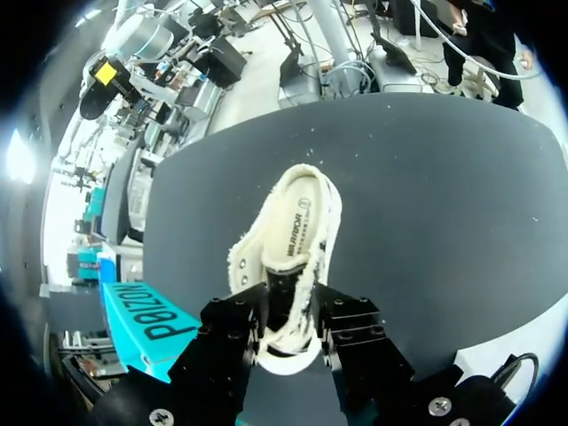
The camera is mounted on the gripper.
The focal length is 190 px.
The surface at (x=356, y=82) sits 78.9 cm from the camera.
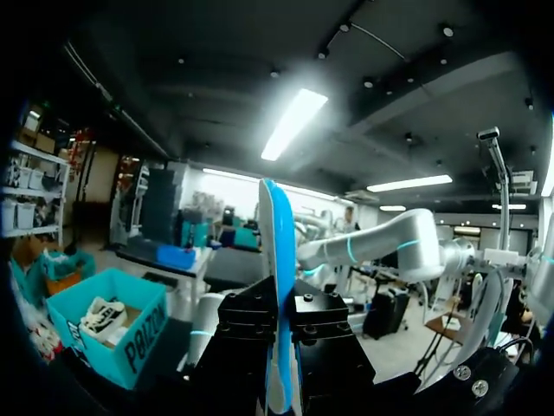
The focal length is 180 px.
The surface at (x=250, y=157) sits 490.5 cm from the camera.
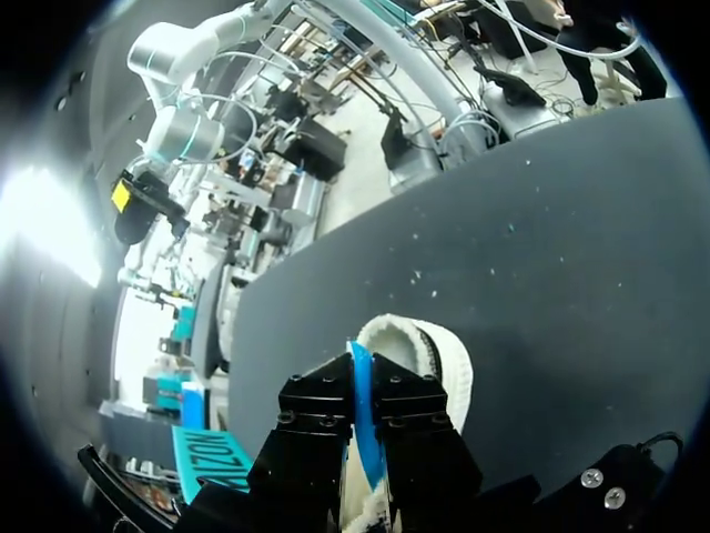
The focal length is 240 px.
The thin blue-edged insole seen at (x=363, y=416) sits 8.5 cm from the camera.
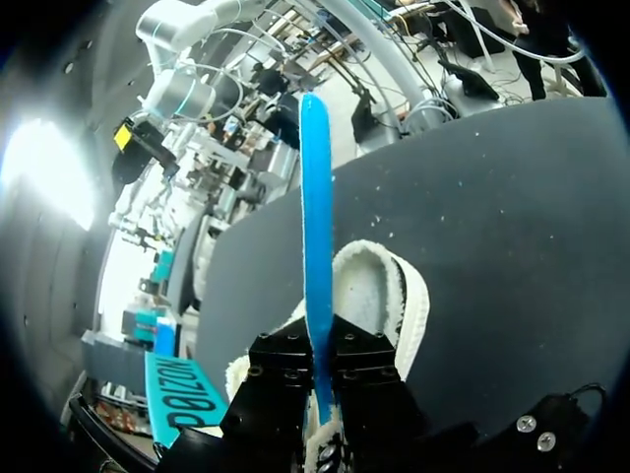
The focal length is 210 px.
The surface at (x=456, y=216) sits 14.2 cm from the camera.
